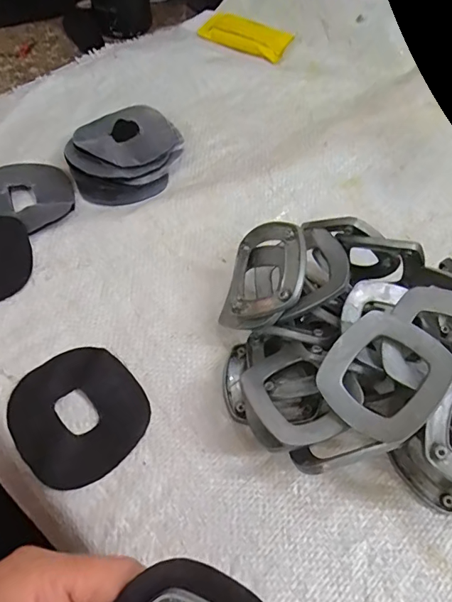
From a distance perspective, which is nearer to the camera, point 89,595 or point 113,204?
point 89,595

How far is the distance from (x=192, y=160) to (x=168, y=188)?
0.042 metres

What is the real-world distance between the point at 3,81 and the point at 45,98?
6.9cm

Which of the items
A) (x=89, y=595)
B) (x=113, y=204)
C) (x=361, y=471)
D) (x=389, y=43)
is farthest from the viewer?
(x=389, y=43)

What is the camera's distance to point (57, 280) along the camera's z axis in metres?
0.327

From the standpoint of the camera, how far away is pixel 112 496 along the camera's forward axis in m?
0.249

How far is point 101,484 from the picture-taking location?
0.252m

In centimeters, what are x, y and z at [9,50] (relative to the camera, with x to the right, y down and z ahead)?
(-23.9, -27.7, 49.2)

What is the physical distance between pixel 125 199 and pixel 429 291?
0.245 metres

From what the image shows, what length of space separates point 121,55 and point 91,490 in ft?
1.436

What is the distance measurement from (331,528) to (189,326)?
0.150 m

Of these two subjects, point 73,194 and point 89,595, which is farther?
point 73,194

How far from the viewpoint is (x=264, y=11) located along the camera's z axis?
1.771 ft

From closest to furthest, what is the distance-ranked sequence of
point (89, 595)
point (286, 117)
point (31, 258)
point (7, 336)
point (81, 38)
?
point (89, 595) < point (7, 336) < point (31, 258) < point (286, 117) < point (81, 38)

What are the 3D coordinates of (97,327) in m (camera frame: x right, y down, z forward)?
(-0.088, 0.018, 0.304)

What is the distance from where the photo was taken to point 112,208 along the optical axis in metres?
0.365

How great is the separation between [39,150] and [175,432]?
0.289 metres

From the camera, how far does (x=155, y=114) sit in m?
0.391

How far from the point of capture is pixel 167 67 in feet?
1.535

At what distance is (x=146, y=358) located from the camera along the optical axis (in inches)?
11.63

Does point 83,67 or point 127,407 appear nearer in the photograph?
point 127,407

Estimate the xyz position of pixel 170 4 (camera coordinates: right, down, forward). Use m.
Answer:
(-0.070, -0.376, 0.566)

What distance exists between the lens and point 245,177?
1.241 feet
